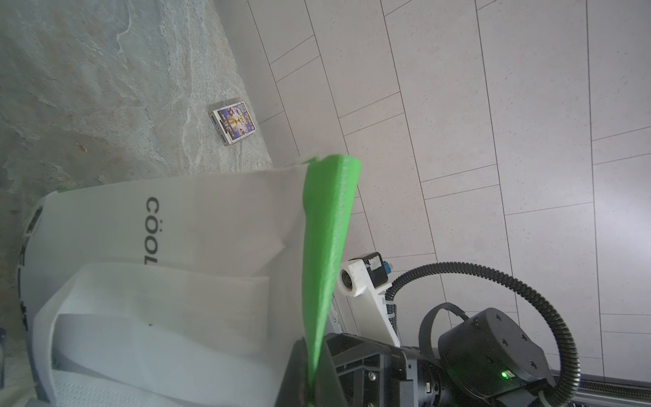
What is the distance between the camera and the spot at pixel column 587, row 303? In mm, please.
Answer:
Roughly 475 mm.
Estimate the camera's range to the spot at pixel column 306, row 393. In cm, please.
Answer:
Roughly 6.7 cm.
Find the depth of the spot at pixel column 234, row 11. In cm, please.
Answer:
Roughly 52.2 cm.
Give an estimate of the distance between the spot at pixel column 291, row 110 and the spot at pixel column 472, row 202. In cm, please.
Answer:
Roughly 42.0 cm.
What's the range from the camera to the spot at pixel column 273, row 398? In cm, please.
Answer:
Roughly 11.0 cm.
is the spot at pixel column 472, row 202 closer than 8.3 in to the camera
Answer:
No.
